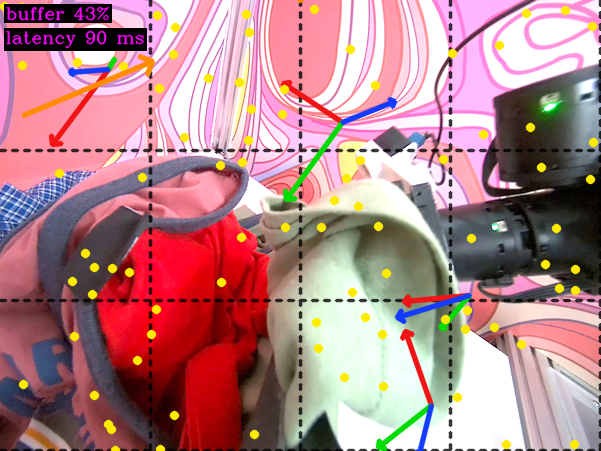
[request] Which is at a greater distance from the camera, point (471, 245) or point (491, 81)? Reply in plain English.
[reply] For point (471, 245) versus point (491, 81), the deeper object is point (491, 81).
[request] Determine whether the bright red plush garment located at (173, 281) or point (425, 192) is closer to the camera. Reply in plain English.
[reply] The bright red plush garment located at (173, 281) and point (425, 192) differ in depth, and the closer of them is the bright red plush garment located at (173, 281).
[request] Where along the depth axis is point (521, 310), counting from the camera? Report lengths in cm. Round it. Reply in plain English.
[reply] Looking through the camera, point (521, 310) is about 48 cm away.
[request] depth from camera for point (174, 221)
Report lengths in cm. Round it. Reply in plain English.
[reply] As far as I can tell, point (174, 221) is 12 cm from the camera.
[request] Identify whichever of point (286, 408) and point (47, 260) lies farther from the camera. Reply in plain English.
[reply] When point (286, 408) and point (47, 260) are compared by camera distance, the farther is point (47, 260).
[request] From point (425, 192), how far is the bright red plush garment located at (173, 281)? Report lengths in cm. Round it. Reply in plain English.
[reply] Point (425, 192) and the bright red plush garment located at (173, 281) are 17 cm apart.
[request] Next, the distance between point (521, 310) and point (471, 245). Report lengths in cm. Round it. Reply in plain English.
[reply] The real-world distance between point (521, 310) and point (471, 245) is approximately 43 cm.
